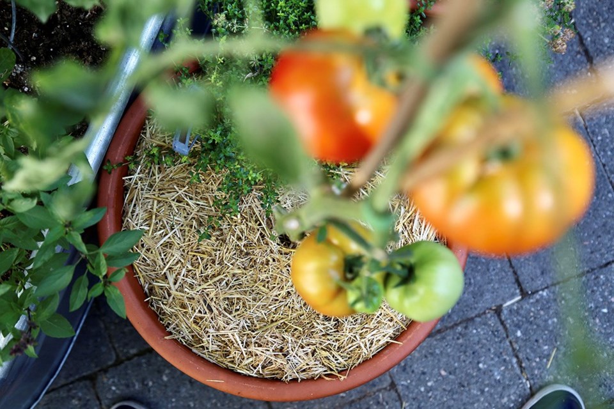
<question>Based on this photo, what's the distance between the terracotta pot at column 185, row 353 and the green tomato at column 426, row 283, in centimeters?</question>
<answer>31.3 cm</answer>
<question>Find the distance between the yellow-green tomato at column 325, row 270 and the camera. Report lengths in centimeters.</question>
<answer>59.4 cm</answer>
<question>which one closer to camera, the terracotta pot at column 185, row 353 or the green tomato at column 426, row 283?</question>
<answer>the green tomato</answer>
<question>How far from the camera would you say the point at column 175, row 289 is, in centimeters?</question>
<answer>83.6 cm</answer>
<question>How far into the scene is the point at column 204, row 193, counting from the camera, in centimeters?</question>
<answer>83.4 cm</answer>
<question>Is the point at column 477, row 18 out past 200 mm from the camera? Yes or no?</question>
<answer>yes</answer>
